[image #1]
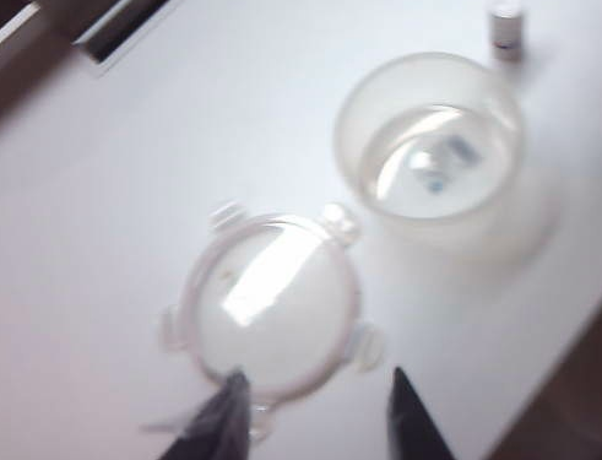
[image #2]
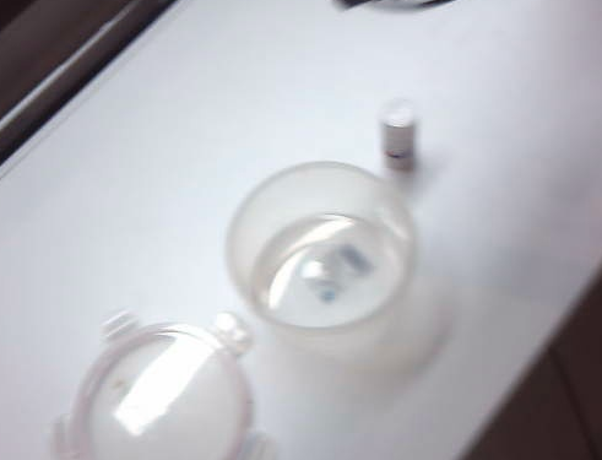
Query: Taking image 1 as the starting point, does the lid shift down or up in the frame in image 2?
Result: Down
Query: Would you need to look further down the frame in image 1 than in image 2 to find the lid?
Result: No
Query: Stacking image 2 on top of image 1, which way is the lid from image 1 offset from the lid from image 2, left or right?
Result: Right
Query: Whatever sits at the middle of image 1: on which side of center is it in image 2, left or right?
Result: Left
